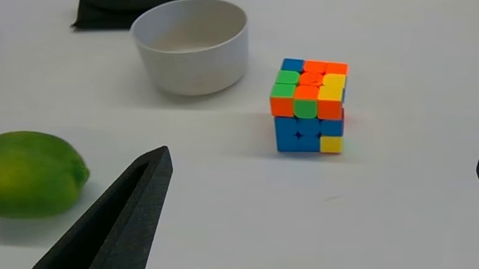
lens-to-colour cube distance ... 315mm.
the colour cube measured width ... 57mm.
